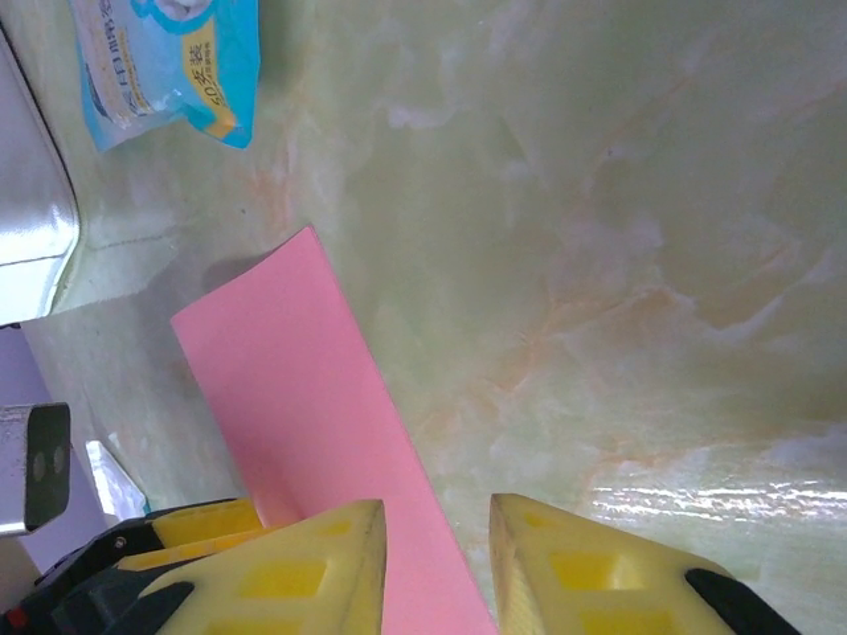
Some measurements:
Operator: Determine the axial distance between the fingertips and the packet.
Robot: 10.2 cm
Operator: What is the fingertip distance to the paper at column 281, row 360?
Robot: 11.7 cm
Operator: In the gripper's own frame, what is the left/right and up/down move toward the packet?
Robot: 8.1 cm to the left; 7.8 cm up
